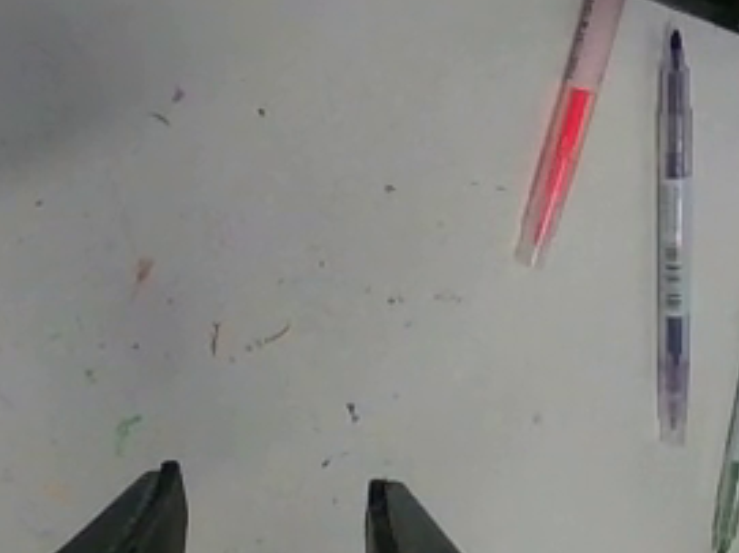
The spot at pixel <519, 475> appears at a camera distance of 34.9 cm.
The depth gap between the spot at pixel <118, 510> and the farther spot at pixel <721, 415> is 28.4 cm.
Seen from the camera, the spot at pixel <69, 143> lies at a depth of 23.6 cm.
